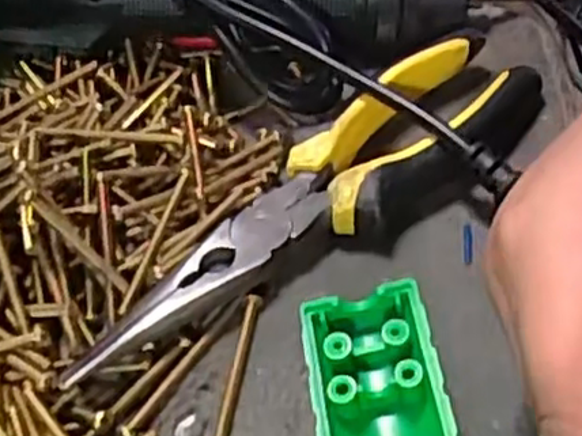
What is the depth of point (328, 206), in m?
0.28
